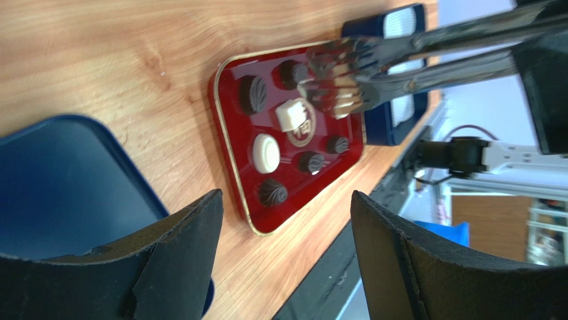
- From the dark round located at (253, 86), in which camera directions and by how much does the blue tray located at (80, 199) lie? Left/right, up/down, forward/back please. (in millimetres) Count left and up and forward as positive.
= (+97, -90, -81)
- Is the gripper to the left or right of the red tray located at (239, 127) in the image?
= right
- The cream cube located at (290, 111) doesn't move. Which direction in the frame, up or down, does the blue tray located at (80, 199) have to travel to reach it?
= up
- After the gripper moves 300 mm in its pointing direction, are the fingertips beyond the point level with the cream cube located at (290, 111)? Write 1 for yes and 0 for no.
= 1
